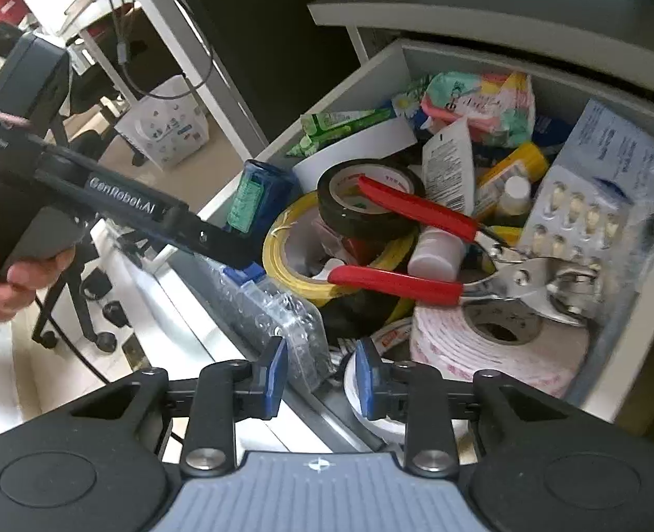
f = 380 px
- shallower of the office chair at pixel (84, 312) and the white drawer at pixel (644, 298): the white drawer
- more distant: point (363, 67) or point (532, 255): point (363, 67)
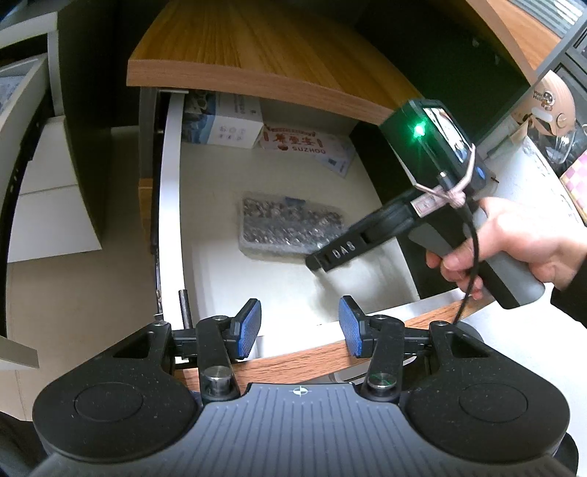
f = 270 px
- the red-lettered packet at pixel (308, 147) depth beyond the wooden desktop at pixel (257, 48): 7.6 inches
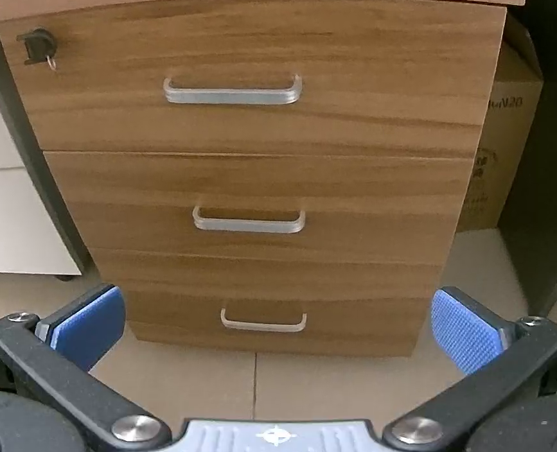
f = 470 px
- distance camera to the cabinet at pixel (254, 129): 14.4 inches
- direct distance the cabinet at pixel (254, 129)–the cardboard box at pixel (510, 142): 19.2 inches
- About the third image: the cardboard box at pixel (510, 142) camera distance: 26.5 inches
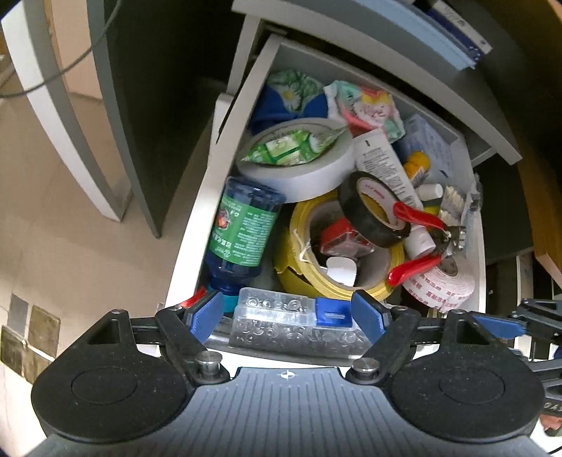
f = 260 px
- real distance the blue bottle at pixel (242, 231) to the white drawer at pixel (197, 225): 1.2 inches
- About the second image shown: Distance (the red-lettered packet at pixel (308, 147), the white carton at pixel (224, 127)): 5.7 inches
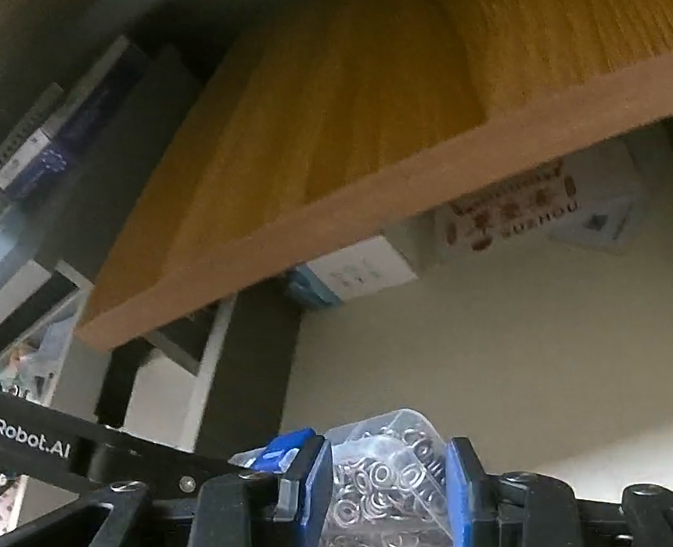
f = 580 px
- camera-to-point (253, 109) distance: 14.7 inches
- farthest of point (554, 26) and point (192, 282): point (192, 282)
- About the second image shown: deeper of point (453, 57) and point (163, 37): point (453, 57)
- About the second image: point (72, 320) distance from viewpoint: 17.7 inches
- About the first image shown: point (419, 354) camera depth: 7.6 inches
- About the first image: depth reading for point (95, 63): 54.6 inches
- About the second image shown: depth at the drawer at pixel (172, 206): 7.5 inches
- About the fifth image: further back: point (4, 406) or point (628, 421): point (628, 421)
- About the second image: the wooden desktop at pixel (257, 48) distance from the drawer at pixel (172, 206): 6.7 inches
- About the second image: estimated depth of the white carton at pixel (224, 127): 12.1 inches
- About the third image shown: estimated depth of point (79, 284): 30.3 inches
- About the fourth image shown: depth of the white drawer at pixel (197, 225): 6.5 inches
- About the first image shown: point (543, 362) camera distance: 6.4 inches
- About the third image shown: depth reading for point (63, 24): 12.1 inches
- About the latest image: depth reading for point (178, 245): 11.8 inches
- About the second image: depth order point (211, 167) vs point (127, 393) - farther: point (211, 167)
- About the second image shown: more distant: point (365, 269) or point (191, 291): point (365, 269)
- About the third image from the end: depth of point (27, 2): 11.2 inches
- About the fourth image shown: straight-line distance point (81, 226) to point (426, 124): 31.3 inches
